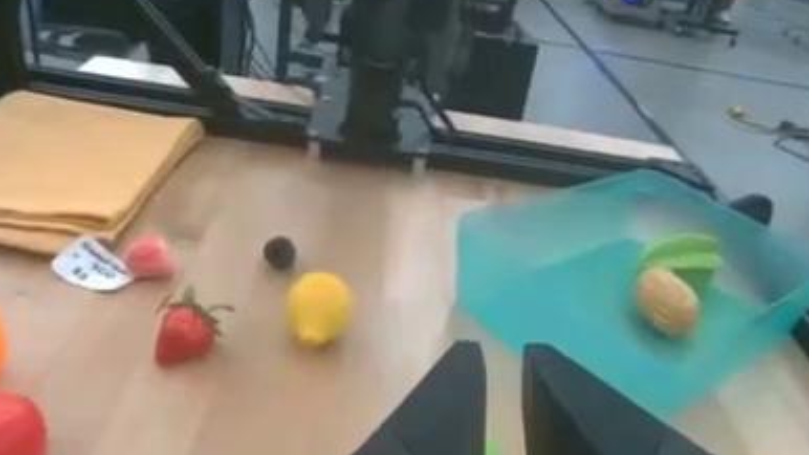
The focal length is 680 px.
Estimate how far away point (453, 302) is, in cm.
51.6
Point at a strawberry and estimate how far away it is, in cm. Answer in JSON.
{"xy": [187, 332], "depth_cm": 39.9}
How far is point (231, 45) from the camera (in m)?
1.954
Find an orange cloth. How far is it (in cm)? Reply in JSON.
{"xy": [42, 175], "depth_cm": 52.5}
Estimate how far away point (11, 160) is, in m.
0.539
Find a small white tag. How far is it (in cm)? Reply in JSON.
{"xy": [89, 267], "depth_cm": 46.1}
